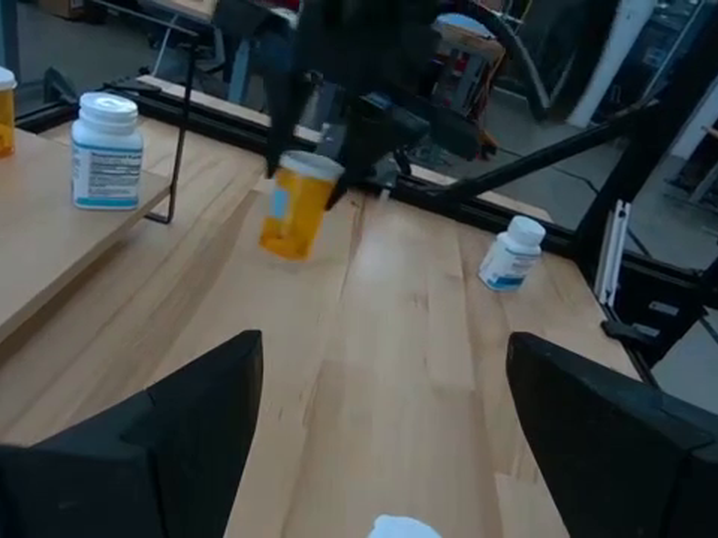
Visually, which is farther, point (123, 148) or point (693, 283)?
point (693, 283)

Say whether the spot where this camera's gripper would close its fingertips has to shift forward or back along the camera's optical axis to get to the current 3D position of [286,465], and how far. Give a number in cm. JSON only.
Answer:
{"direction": "forward", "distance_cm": 19.5}

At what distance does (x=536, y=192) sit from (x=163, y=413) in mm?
3656

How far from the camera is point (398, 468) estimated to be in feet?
1.08

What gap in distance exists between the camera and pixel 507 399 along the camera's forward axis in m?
0.42

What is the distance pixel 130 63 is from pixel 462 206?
328.7 centimetres

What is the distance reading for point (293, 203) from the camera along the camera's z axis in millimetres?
332

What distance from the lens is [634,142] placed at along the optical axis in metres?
0.64

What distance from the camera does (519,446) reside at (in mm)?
382

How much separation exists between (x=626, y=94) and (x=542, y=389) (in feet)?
19.24

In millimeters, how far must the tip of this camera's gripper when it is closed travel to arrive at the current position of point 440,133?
212

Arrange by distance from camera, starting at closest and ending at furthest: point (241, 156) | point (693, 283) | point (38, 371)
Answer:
point (38, 371) < point (241, 156) < point (693, 283)

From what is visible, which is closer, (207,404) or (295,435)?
(207,404)

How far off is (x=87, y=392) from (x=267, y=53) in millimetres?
240

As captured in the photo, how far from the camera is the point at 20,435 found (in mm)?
266

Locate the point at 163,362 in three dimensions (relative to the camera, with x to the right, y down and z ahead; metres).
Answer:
(-0.139, 0.067, 0.341)

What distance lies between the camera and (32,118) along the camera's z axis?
1.803 ft

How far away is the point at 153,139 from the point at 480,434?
0.54 m

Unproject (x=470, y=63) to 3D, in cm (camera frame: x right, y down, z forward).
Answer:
(49.8, -92.1, 218.0)

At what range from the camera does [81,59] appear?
3.01 m

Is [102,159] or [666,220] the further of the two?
[666,220]

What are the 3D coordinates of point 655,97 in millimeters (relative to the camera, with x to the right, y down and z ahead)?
(372, -215, 611)

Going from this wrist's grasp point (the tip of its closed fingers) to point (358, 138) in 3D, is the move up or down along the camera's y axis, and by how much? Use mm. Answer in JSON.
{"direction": "up", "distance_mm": 104}

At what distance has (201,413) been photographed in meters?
0.07

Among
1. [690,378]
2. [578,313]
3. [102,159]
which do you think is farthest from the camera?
[690,378]

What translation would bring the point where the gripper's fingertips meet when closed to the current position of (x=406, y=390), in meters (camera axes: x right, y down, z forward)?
(0.030, 0.079, 0.284)

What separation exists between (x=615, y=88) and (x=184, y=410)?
5938 mm
